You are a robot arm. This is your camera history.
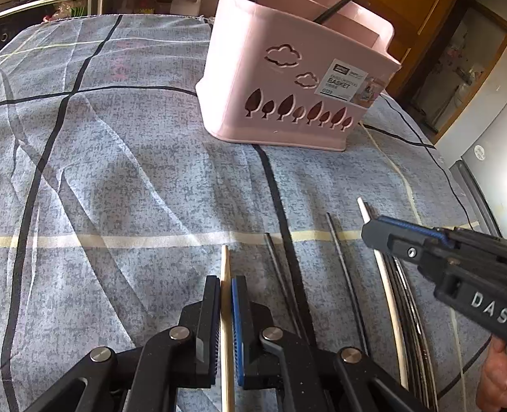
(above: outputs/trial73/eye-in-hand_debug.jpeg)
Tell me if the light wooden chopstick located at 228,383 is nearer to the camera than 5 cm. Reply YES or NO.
NO.

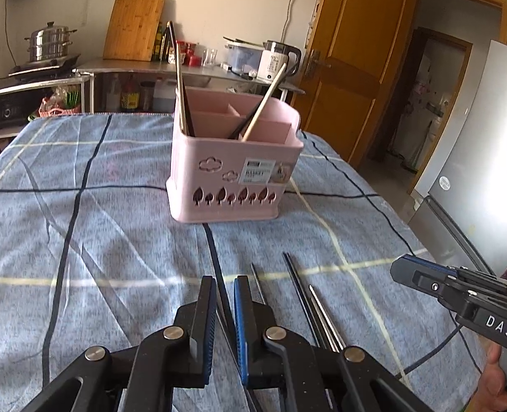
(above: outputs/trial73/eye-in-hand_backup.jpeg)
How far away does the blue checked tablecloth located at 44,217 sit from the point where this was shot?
22.8 cm.

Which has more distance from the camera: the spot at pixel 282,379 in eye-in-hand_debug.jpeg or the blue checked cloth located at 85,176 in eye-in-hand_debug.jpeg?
The blue checked cloth located at 85,176 in eye-in-hand_debug.jpeg.

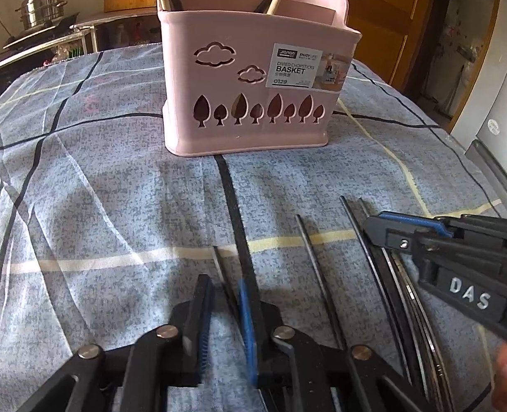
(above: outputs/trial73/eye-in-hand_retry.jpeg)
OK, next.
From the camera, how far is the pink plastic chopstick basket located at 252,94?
17.0 cm.

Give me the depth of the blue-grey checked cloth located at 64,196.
14.1 cm.

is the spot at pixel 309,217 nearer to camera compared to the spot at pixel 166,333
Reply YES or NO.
NO.

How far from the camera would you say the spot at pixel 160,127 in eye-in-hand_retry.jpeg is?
20.7 cm.

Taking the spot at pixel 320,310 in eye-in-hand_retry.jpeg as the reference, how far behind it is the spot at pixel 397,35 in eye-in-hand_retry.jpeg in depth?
104.2 cm.

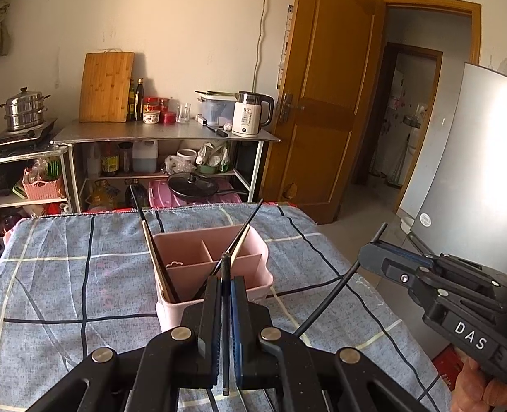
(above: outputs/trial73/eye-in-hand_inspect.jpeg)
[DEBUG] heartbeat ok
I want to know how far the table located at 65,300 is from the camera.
31.1 cm.

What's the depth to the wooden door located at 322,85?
144.8 cm.

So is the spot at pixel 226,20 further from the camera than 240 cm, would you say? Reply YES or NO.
NO.

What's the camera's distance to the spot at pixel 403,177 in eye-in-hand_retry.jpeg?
21.0 cm.

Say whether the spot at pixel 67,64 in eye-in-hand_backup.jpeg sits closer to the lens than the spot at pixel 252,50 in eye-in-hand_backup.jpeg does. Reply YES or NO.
YES.

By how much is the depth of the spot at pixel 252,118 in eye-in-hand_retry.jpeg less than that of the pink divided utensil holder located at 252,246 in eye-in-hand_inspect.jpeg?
18.0 cm.

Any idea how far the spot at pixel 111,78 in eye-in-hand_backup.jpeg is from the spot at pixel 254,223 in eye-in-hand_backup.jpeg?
140.8 cm.

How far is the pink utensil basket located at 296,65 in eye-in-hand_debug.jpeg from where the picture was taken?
15.6 cm.

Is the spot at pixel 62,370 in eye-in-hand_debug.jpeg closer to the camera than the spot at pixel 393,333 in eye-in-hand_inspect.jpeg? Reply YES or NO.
YES.

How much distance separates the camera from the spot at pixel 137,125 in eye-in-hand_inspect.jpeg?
127.7 cm.

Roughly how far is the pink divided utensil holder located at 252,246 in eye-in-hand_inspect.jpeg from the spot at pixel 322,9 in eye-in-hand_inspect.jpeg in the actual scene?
155.3 cm.

